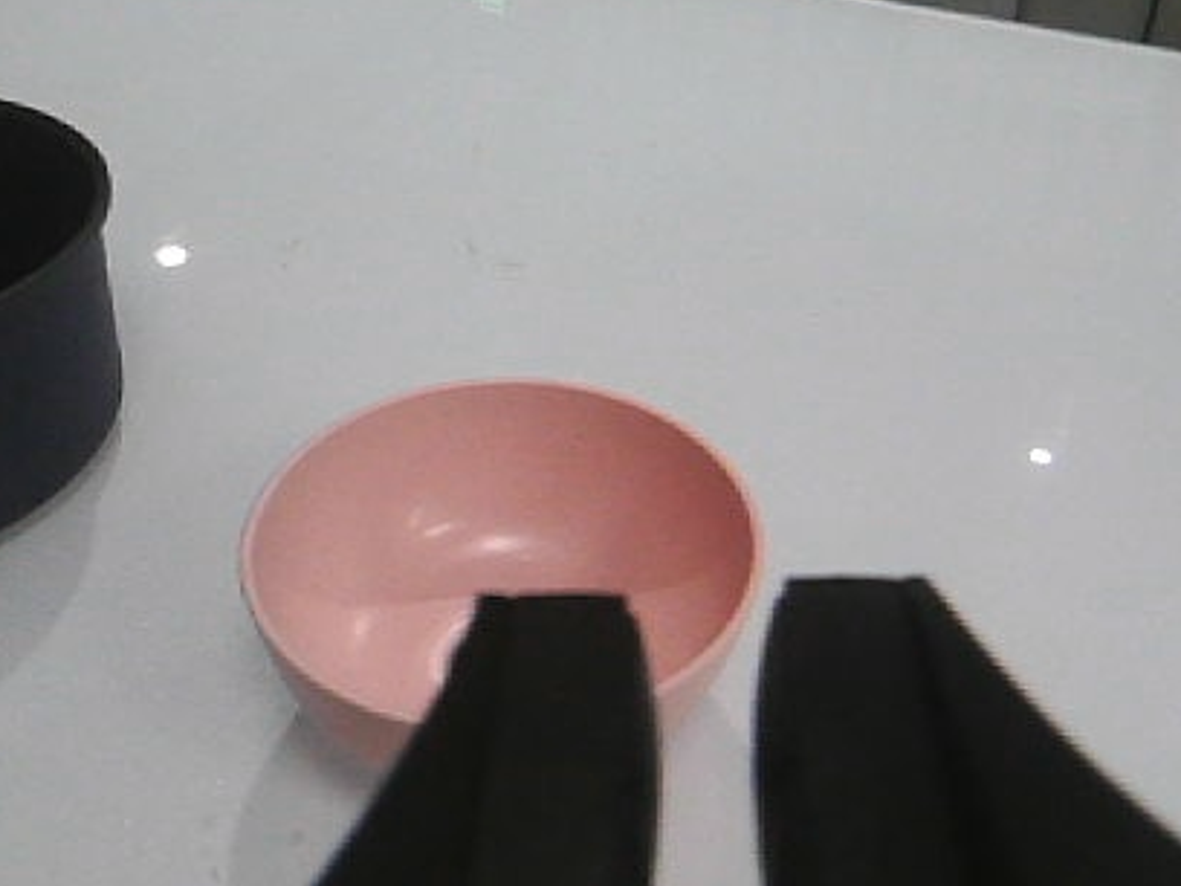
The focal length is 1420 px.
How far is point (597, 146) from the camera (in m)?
0.705
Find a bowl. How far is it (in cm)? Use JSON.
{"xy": [453, 493], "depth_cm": 42.5}
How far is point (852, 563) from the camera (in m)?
0.465
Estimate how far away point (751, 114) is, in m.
0.751
